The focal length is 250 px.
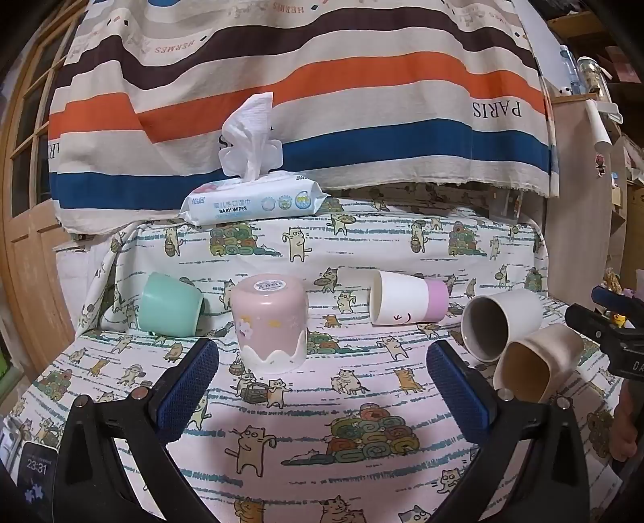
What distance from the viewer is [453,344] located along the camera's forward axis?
29.3 centimetres

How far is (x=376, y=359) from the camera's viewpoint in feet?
0.903

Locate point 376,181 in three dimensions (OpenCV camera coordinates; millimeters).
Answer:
(102, -159, 422)

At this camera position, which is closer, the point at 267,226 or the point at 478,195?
the point at 267,226

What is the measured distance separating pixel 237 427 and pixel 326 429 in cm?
7.8

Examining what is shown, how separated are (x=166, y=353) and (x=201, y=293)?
0.381 feet

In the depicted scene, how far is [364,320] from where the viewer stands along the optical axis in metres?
0.365

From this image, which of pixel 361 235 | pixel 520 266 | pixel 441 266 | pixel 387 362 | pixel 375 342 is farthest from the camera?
pixel 520 266

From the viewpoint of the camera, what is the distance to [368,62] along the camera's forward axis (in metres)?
0.316

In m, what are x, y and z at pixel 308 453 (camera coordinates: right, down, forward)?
(-0.010, 0.145, 0.155)

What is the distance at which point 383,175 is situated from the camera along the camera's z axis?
414 millimetres

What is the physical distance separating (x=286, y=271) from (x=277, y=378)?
0.165 metres

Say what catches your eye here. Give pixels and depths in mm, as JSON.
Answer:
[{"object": "pink cup", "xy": [271, 324], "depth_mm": 235}, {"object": "worktop", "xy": [362, 402], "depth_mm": 211}]

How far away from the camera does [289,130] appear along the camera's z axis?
0.382 metres

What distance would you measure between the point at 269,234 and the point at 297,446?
0.281 m

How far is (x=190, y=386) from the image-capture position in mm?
81

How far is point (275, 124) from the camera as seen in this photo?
371mm

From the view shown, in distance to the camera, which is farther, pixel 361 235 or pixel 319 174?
pixel 319 174
